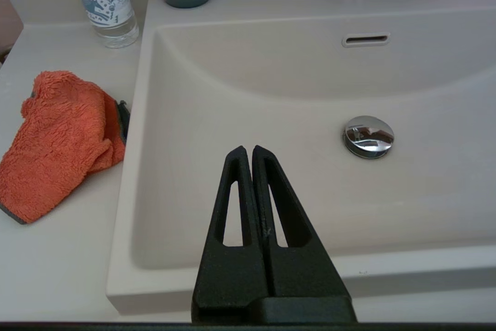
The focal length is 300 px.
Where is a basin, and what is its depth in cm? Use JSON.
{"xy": [250, 91], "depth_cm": 46.3}
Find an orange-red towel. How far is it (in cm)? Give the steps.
Position in the image: (57, 142)
Opposite edges: (39, 218), (91, 82)
Size in the image = √((91 − 39)² + (218 − 82)²) = 146 px
Real size ≈ 15.7 cm
Distance = focal length × real size / size in the image = 300 × 15.7 / 146 = 32.3 cm
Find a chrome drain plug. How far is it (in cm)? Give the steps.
Position in the image: (369, 136)
Opposite edges: (345, 126), (390, 148)
Size in the image = √((390 − 345)² + (148 − 126)²) = 50 px
Real size ≈ 6.7 cm
Distance = focal length × real size / size in the image = 300 × 6.7 / 50 = 40.2 cm
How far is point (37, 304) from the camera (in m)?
0.263
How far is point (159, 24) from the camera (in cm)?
40.1
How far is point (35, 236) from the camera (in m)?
0.299
